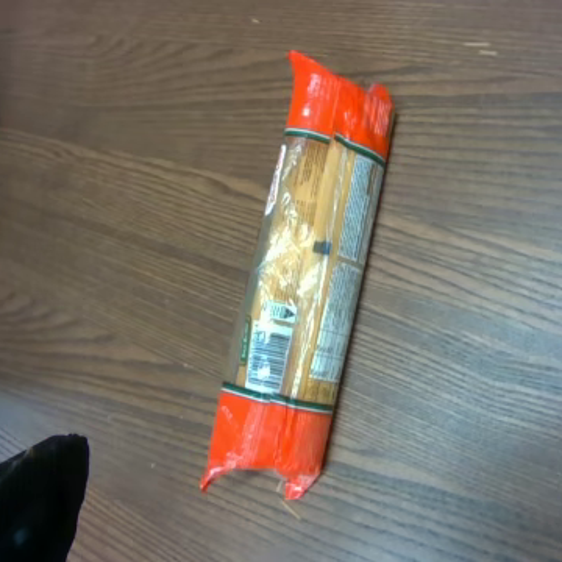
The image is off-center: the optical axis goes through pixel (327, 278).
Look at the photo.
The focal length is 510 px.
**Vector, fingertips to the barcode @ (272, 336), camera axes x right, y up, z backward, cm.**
-3.6, -0.3, -23.5

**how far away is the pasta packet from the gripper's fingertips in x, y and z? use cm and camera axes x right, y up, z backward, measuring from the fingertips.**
-1.6, 2.7, -24.3

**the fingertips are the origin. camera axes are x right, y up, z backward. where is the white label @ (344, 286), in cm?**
1.2, 3.0, -25.8

